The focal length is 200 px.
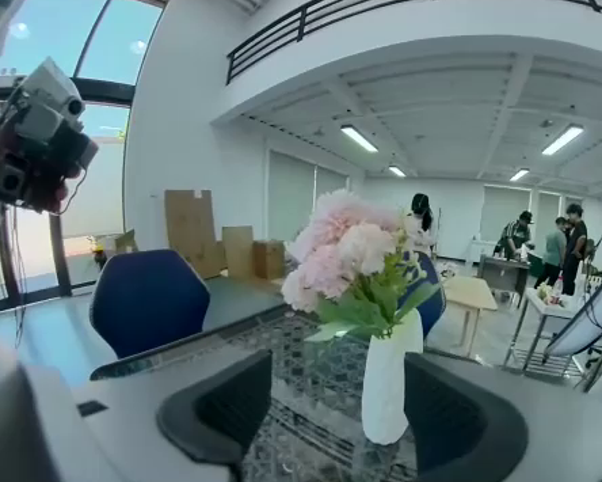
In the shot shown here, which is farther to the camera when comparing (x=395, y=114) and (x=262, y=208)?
(x=262, y=208)

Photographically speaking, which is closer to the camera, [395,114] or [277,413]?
[277,413]

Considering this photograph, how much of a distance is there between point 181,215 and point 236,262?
4.253 feet

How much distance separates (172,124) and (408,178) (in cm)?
593.7

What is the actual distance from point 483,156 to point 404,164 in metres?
2.039

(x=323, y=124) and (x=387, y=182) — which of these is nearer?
(x=323, y=124)

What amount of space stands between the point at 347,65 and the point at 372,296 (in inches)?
87.16

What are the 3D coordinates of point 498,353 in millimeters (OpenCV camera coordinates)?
(1945, 1136, 1300)

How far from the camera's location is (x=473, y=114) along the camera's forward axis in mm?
2095

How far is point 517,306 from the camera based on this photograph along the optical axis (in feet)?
7.127

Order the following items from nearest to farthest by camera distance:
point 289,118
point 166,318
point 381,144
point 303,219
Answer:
point 166,318
point 289,118
point 381,144
point 303,219

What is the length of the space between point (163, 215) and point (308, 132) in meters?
3.110

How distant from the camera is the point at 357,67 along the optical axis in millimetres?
1557

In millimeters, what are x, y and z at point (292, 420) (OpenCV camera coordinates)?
(-26, 292, 271)

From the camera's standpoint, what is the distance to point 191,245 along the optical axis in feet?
9.429

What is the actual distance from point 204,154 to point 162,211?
1.100m

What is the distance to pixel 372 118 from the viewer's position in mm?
3023

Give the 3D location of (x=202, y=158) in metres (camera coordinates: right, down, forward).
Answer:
(-1.594, -1.318, 3.130)

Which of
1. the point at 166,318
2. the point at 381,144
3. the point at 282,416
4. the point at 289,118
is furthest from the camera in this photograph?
the point at 381,144

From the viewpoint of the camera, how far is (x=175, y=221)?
107.24 inches

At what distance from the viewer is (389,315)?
0.159m

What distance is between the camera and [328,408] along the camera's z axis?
11.46 inches

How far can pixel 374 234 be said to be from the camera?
0.466ft
